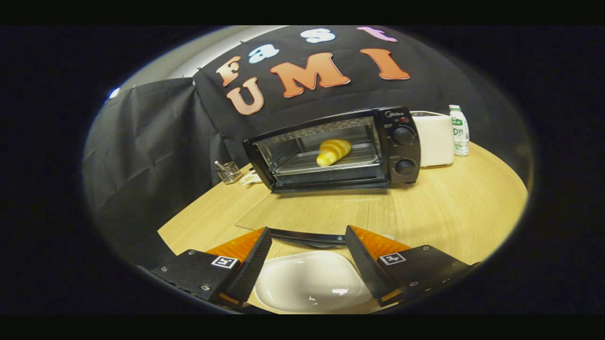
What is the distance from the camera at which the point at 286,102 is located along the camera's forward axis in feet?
2.460

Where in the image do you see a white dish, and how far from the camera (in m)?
[311,280], 0.155 m

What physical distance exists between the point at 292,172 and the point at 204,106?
1.155 meters

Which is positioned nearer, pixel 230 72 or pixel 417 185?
pixel 417 185

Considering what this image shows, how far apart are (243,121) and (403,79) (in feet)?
3.292

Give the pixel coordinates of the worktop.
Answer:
[453, 203]

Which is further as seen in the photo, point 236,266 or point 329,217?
point 329,217

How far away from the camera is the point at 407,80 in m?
0.465

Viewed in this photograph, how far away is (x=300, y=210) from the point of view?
0.318 metres

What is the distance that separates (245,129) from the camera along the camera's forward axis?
0.949 m

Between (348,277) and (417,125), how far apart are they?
0.346m

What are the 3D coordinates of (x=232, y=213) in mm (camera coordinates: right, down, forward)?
(-217, 135, 395)

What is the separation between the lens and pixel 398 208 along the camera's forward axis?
0.225 meters

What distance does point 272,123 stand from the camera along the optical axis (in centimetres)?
86.3

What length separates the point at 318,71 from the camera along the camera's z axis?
1.920 ft

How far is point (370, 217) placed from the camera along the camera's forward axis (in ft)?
0.765

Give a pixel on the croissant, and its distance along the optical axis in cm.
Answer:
[333, 152], 32.8 cm

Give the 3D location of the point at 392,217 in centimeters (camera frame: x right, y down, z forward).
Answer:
(14.1, 8.5, 21.3)

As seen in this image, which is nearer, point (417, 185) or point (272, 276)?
point (272, 276)

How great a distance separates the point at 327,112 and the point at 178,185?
1.127m
